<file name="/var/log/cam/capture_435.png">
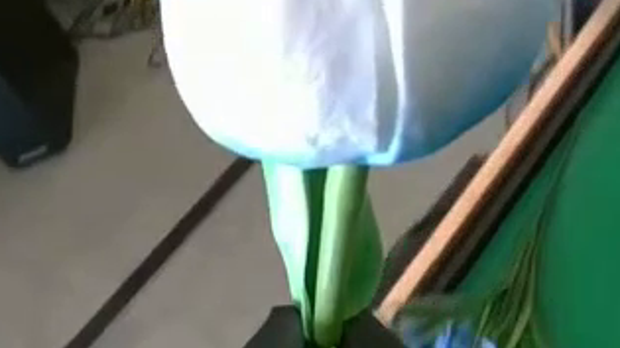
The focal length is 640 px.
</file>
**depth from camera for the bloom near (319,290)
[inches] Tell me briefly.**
That's 3.7 in.

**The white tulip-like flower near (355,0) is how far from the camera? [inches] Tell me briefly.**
Somewhere near 3.2 in.

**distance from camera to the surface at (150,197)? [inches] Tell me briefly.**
Maybe 76.1 in.

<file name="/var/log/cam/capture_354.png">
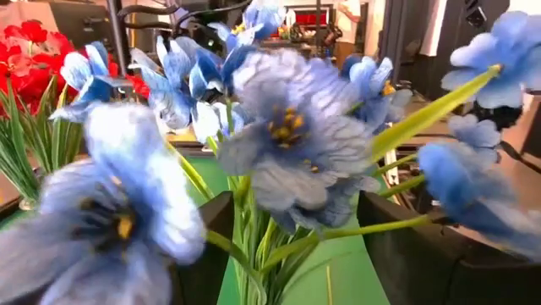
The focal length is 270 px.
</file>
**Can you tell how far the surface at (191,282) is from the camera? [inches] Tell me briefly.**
The camera is 2.5 in from the surface at (191,282).

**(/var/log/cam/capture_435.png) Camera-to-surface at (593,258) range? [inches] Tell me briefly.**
It's 18.2 in away.

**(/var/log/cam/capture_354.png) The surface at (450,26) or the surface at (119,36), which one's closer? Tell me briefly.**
The surface at (119,36), I think.

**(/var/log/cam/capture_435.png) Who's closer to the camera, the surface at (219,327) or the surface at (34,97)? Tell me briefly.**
Closer: the surface at (219,327)

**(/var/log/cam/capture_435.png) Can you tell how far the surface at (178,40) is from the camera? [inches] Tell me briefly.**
Approximately 3.5 in.

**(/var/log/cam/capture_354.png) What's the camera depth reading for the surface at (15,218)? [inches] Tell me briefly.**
It's 19.6 in away.

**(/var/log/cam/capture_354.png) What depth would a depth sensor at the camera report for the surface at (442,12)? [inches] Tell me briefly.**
It's roughly 150.7 in from the lens.

